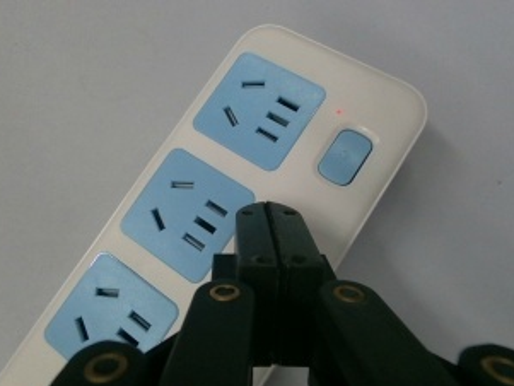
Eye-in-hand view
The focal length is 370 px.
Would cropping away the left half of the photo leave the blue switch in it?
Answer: yes
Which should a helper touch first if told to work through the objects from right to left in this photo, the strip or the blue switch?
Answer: the blue switch
